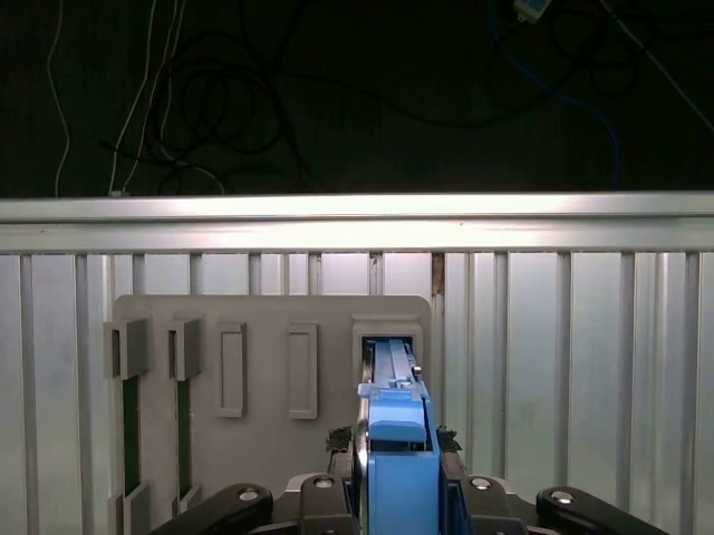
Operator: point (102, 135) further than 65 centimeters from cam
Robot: Yes
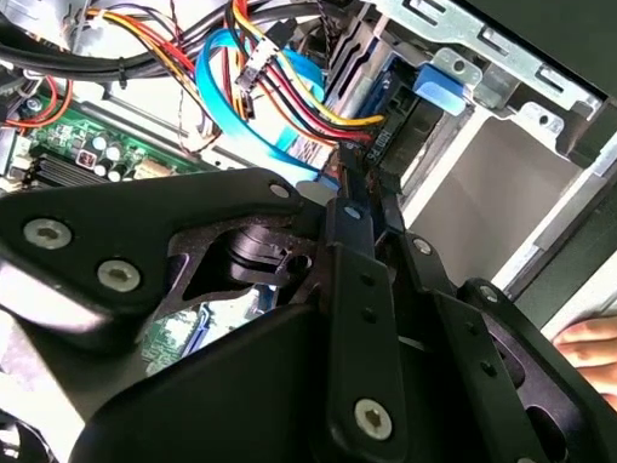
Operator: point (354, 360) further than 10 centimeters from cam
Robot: No
